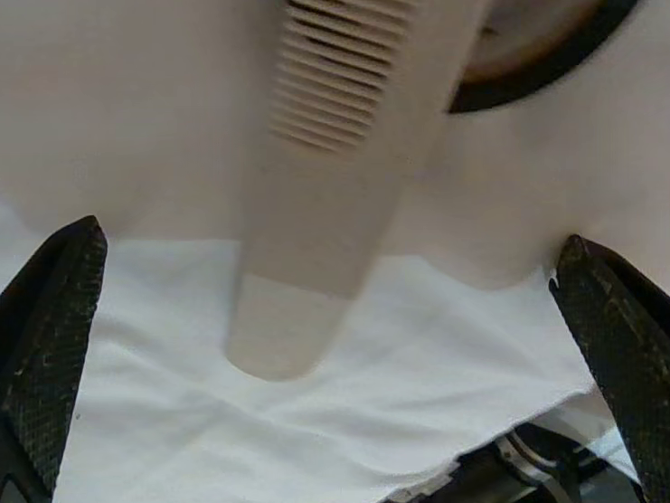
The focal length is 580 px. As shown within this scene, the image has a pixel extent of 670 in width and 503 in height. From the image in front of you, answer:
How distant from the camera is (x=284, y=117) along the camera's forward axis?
10.4 centimetres

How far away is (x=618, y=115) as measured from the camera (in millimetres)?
116

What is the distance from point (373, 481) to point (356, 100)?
144 millimetres

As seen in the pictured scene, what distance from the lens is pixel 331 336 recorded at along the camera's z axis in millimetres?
151

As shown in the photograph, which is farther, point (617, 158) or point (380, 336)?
point (380, 336)

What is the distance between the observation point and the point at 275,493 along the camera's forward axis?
0.195 m

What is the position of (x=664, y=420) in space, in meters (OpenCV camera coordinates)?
(0.048, 0.025, 0.088)

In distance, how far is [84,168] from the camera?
126mm

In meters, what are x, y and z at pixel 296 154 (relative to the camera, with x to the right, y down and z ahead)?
(-0.008, -0.018, 0.109)

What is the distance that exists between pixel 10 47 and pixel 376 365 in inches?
4.46

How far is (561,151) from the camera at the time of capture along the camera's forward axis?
12.1 cm

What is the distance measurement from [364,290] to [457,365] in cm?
4.0

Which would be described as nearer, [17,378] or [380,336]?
[17,378]

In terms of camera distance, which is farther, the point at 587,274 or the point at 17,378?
the point at 587,274

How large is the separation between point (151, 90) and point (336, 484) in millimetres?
141

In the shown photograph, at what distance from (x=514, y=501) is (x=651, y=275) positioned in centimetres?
67.9

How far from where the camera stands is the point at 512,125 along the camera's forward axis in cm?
11.8

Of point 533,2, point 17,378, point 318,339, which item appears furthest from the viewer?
point 318,339

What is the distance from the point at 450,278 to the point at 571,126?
4.3cm

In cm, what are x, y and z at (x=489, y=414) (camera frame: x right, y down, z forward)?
(4.7, 5.1, 18.3)

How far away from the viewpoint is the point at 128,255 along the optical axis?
0.138m

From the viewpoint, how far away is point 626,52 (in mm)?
109

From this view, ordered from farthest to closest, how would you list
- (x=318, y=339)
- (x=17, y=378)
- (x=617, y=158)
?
(x=318, y=339), (x=617, y=158), (x=17, y=378)
